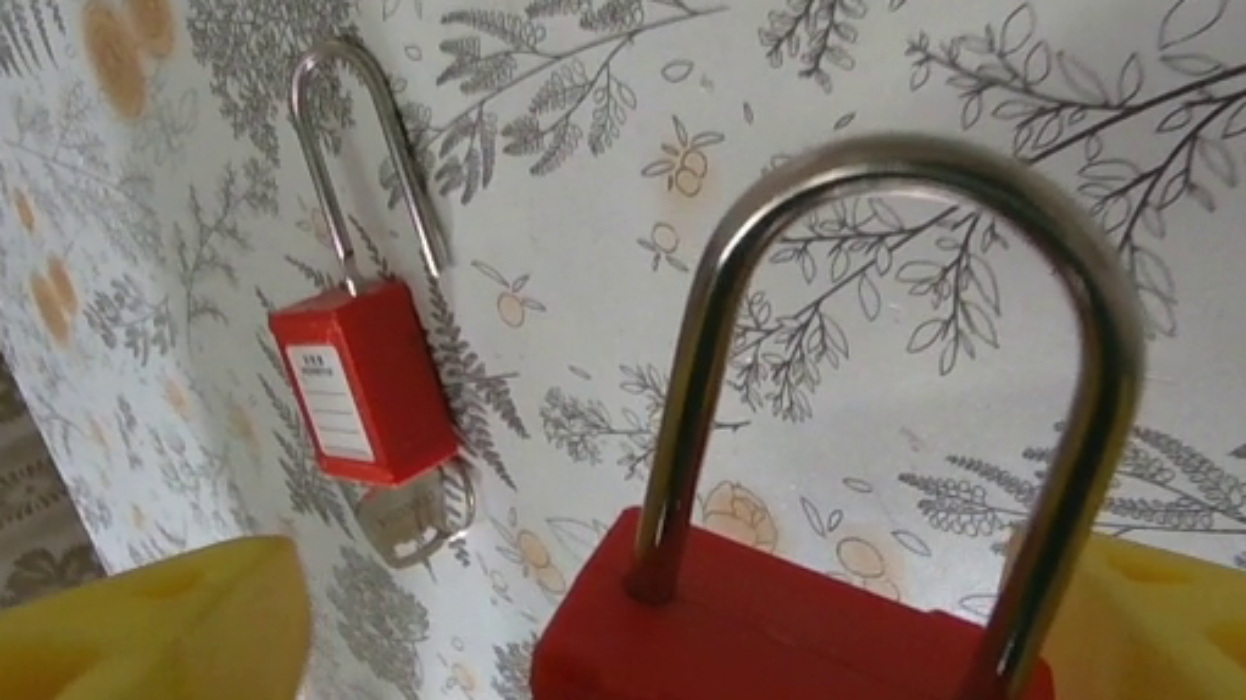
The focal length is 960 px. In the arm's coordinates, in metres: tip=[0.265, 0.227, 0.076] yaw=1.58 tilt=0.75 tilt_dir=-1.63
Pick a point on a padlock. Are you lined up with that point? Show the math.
Padlock: pixel (796, 684)
Going straight down, the gripper lands at: (951, 335)
Error right in the image ≈ 0.020 m, after correcting for the viewing angle (in raw pixels, the point is left of the landing spot)
Error up in the image ≈ 0.006 m, after correcting for the viewing angle (in raw pixels, the point is below the landing spot)
Image right, in the arm's axes = (cos(yaw), sin(yaw)) = (cos(1.58), sin(1.58)) = (-0.009, 1.000)
Image up, in the arm's axes = (-sin(yaw), cos(yaw)) = (-1.000, -0.009)
Move = error right * image right + error up * image up = 0.020 * (-0.009, 1.000) + 0.006 * (-1.000, -0.009) = (-0.006, 0.020) m
Target = tip + move = (0.265, 0.227) + (-0.006, 0.020) = (0.259, 0.247) m
Length of the move = sqrt((-0.006)^2 + 0.020^2) = 0.021 m
Lined up (within 0.02 m)? 0.021 >= 0.02, so no
